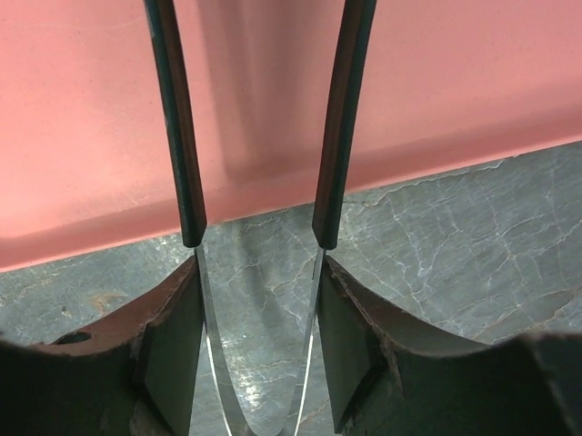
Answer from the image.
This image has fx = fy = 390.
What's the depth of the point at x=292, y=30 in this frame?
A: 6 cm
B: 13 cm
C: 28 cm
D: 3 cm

B

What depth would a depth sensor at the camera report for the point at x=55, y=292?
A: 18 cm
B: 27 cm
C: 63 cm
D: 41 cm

A

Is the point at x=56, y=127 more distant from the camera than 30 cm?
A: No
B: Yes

A

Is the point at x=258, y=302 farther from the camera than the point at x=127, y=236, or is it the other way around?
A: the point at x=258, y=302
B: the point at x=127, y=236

A

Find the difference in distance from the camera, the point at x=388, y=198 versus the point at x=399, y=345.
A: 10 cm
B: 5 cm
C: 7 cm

A

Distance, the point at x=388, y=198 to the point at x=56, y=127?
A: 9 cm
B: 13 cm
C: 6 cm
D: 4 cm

B

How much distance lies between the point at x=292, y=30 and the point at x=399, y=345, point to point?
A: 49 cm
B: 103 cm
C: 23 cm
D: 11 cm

D

